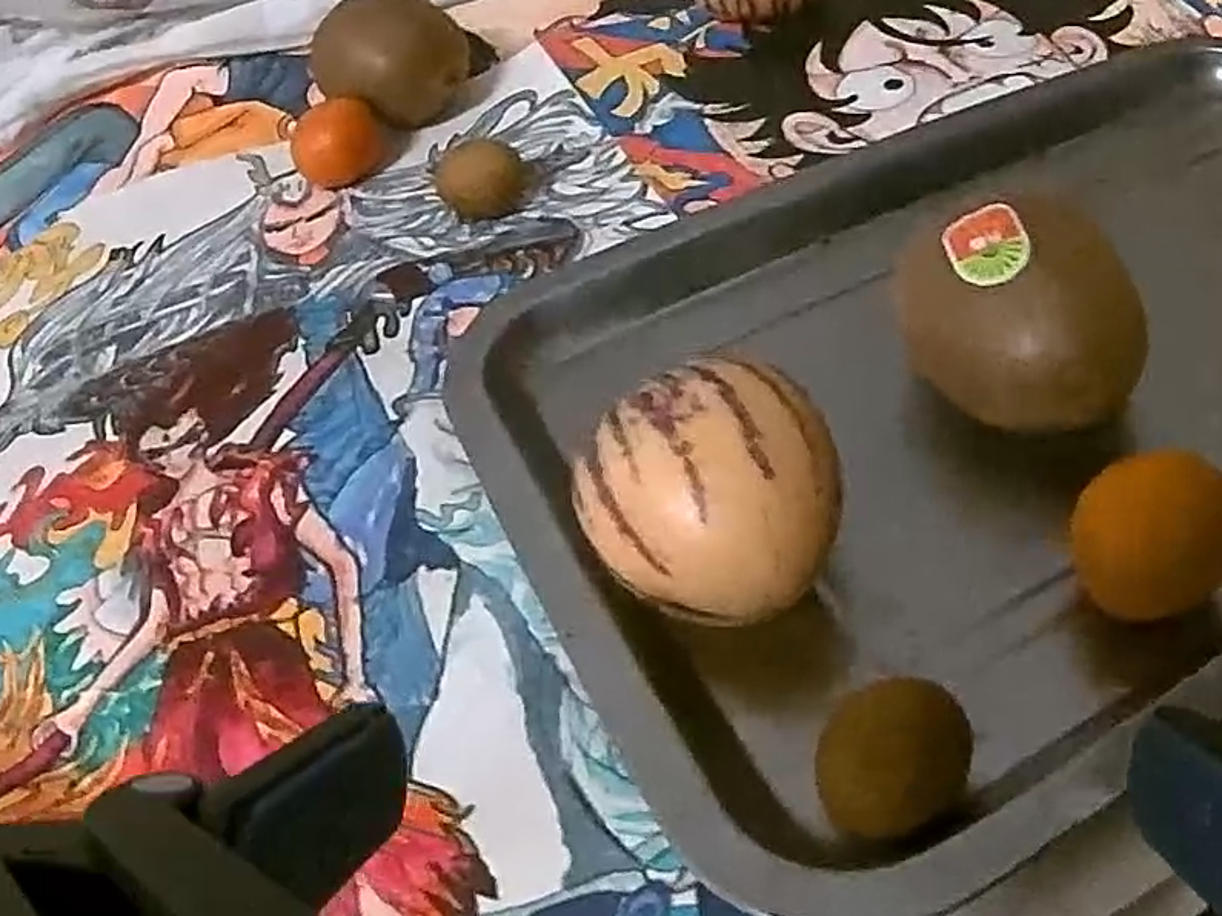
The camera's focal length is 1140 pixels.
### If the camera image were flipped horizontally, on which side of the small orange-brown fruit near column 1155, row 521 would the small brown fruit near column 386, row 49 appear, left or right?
right

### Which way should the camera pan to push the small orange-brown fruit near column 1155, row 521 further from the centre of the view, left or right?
left

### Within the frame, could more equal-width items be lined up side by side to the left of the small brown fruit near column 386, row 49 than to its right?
no

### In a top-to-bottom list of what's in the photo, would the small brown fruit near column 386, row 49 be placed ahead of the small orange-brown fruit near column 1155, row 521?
yes

